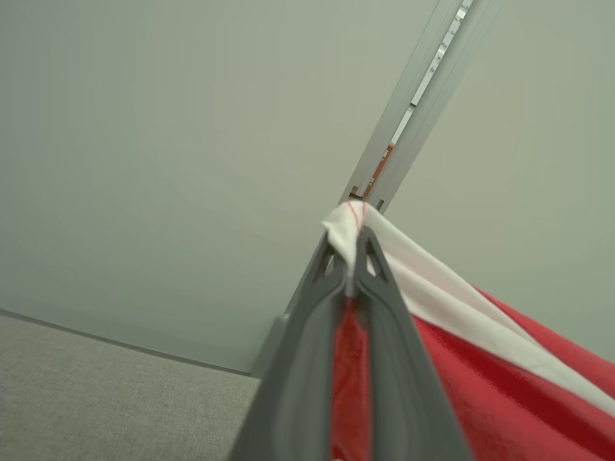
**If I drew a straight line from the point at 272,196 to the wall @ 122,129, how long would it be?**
Approximately 22.1 cm.

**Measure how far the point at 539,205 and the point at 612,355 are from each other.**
Approximately 46.8 cm.

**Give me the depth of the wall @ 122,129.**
Approximately 44.3 cm.

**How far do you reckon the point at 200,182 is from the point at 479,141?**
Approximately 42.4 cm.

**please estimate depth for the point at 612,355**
Approximately 63.4 cm.

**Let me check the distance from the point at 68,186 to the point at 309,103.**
Approximately 36.4 cm.

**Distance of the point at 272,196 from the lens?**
Approximately 48.2 cm.

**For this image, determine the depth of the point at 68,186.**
Approximately 47.1 cm.

